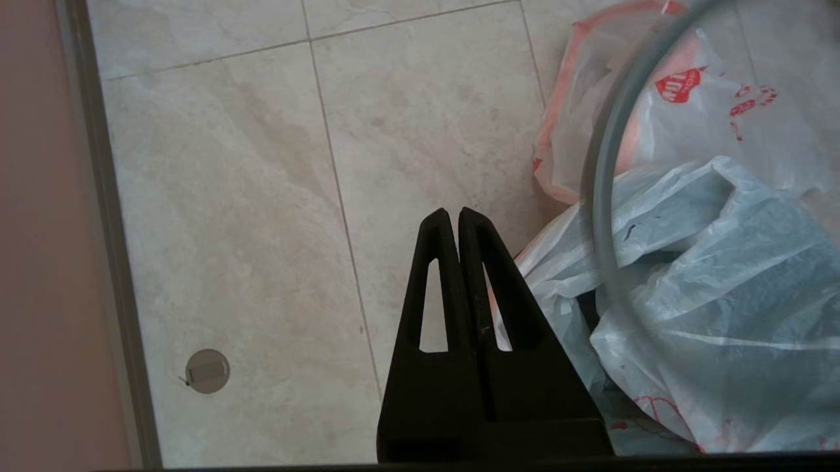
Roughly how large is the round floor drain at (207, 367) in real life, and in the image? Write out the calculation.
True size ≈ 6.1 cm
Endpoints: (207, 349), (207, 393)
Size in pixels = 393 - 349 = 44 px
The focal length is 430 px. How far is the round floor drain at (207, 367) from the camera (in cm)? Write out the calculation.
Distance from the camera = focal length × true size / size in pixels = 430 × 6.1 / 44 = 59.6 cm
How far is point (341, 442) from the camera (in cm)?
57.4
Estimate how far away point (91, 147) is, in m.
0.592
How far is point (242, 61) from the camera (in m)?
0.624
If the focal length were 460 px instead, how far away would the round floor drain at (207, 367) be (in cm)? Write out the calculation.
Distance from the camera = focal length × true size / size in pixels = 460 × 6.1 / 44 = 63.8 cm
